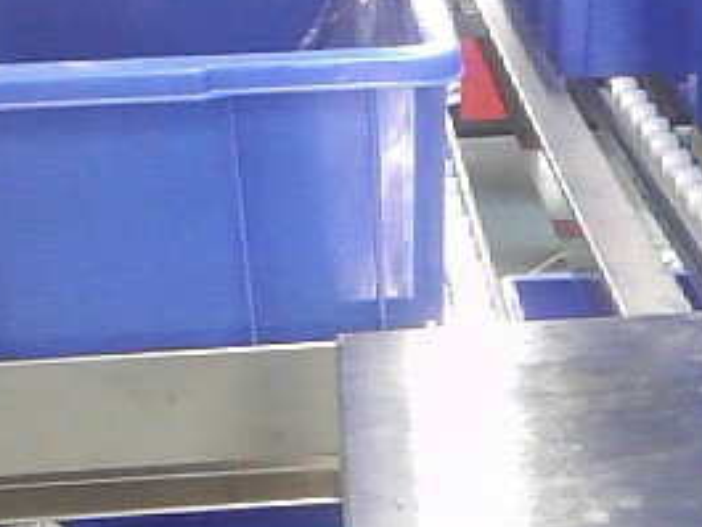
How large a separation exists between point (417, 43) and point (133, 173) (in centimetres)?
15.6

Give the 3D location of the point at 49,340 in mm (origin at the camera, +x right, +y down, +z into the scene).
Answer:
(-152, 39, 662)

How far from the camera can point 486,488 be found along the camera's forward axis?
0.476 m

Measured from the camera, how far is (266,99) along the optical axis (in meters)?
0.605

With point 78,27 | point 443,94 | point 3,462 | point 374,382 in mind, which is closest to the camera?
point 374,382

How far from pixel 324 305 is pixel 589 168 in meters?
0.267

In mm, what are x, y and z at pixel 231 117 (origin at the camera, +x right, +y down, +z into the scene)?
(-54, -66, 608)

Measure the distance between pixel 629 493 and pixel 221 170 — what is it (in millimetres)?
255

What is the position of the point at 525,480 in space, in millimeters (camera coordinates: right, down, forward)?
(65, 81, 481)

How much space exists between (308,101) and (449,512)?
0.739 feet

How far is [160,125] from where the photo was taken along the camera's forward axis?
0.607 metres

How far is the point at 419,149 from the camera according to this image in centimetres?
63.3

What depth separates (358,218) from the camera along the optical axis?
639 mm

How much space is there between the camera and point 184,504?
69.8cm

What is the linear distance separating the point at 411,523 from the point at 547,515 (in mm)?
48

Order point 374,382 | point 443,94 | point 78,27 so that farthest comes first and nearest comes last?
point 78,27
point 443,94
point 374,382

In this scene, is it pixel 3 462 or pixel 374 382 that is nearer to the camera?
pixel 374 382

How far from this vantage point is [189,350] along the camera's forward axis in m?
0.650

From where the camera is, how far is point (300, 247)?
643 millimetres

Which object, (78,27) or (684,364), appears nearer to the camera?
(684,364)

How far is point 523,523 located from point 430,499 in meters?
0.038

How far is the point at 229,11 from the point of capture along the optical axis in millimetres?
1023

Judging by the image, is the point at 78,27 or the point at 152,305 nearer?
the point at 152,305
